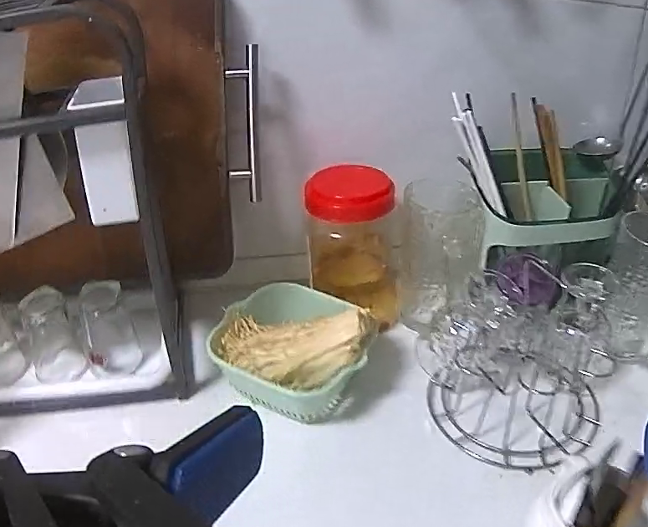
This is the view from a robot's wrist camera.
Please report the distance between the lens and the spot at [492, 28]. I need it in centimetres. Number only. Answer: 60.4
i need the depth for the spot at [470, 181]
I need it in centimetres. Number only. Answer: 69.0
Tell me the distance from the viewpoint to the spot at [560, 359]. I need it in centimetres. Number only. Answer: 55.9
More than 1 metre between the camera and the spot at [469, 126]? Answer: nope
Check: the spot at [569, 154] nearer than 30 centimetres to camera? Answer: nope
